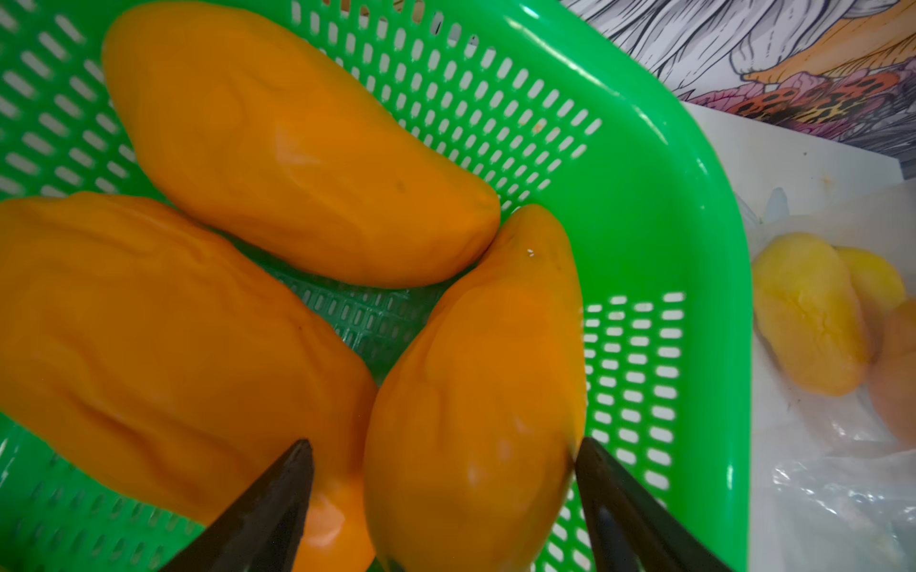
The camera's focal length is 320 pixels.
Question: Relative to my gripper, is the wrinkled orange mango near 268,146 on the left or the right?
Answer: left

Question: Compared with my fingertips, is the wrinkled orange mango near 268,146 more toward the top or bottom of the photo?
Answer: top

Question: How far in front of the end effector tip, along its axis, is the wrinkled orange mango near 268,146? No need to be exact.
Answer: around 0.05 metres

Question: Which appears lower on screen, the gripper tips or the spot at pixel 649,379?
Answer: the gripper tips

